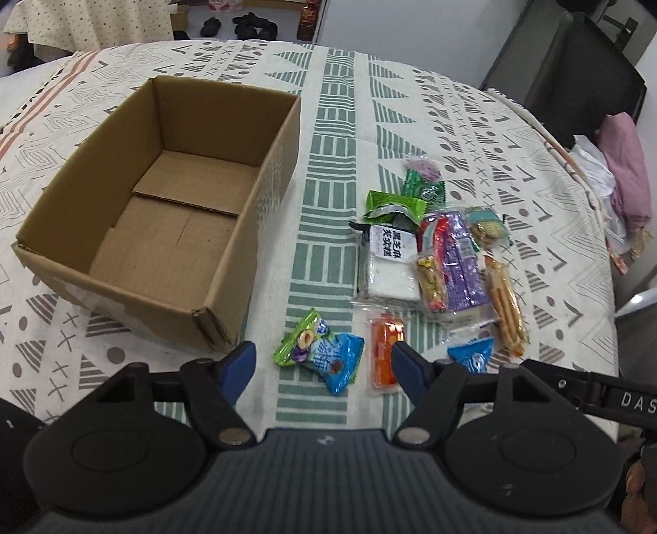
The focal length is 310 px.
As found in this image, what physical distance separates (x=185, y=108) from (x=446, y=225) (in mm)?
284

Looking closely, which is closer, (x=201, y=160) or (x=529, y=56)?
(x=201, y=160)

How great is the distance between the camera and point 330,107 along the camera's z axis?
0.402 meters

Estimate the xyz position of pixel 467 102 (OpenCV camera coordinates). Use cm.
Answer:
(28.8, -34.4, 49.5)

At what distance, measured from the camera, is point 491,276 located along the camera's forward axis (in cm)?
26.5

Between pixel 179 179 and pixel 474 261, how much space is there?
0.300 meters

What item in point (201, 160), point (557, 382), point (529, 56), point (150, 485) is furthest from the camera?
point (529, 56)

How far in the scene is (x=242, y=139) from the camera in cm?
27.2

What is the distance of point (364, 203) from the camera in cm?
31.2

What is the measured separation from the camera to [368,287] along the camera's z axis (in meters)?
0.247

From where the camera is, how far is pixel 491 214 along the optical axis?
32.7cm

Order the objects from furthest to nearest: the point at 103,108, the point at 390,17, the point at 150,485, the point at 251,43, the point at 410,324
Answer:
the point at 390,17, the point at 251,43, the point at 103,108, the point at 410,324, the point at 150,485

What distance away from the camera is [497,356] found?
0.260 meters

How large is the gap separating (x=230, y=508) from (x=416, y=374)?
0.268 feet

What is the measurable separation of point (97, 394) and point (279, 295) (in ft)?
0.613

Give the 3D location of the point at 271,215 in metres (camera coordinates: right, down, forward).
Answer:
(-0.041, -0.045, 0.234)

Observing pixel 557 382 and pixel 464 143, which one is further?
pixel 464 143

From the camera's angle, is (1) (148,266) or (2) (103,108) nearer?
(1) (148,266)

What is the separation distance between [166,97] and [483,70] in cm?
173.6

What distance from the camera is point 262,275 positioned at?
0.835ft

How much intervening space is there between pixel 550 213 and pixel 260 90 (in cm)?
45.2

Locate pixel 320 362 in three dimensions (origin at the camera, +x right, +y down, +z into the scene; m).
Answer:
(-0.003, 0.063, 0.210)

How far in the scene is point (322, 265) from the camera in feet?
0.885
